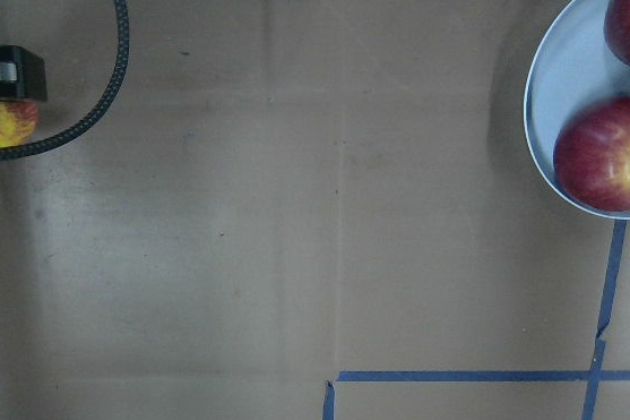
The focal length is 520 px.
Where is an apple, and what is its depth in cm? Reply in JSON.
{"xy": [605, 150], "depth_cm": 34.7}
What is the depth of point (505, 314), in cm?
44.8
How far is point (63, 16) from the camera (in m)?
0.383
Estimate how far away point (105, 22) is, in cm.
38.4
